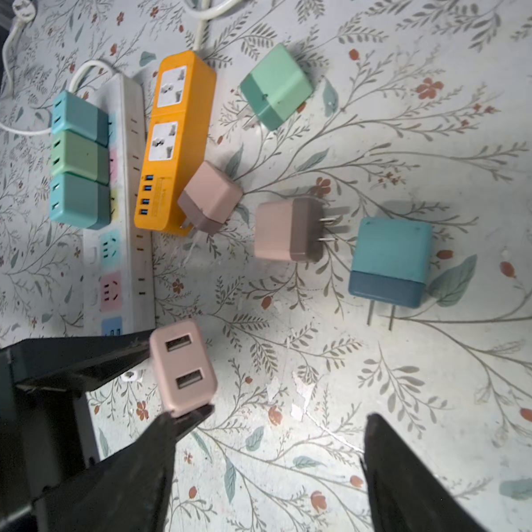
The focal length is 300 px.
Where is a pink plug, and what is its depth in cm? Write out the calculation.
Position in the image: (181, 373)
Edges: (156, 376), (209, 359)
Apparent size = √((209 − 156)² + (376 − 359)²) = 56 px
Actual size ≈ 2.6 cm
Depth = focal length × actual size ÷ apparent size = 300 × 2.6 ÷ 56 = 13.9 cm
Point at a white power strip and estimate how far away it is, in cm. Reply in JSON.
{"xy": [135, 152], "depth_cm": 32.7}
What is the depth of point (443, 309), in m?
0.181
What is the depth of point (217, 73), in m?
0.299
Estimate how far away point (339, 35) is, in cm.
23.5
